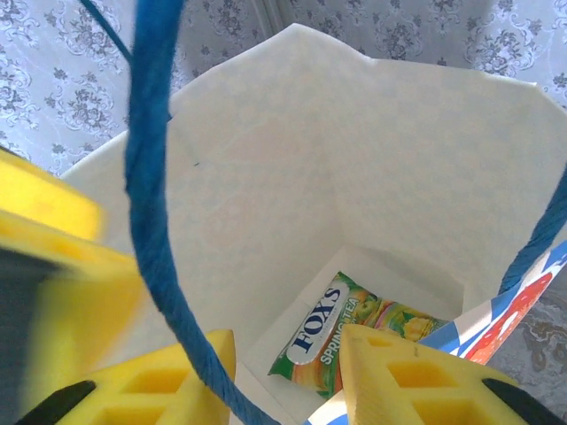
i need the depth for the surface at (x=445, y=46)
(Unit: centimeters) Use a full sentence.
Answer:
The distance from the camera to the surface at (x=445, y=46) is 37.3 cm.
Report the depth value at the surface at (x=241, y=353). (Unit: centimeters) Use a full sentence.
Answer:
The distance between the lens and the surface at (x=241, y=353) is 39.4 cm.
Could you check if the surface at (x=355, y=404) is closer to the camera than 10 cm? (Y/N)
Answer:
Y
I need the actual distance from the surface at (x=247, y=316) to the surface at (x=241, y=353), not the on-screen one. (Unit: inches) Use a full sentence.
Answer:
In the real scene, the surface at (x=247, y=316) and the surface at (x=241, y=353) are separated by 1.9 in, point to point.
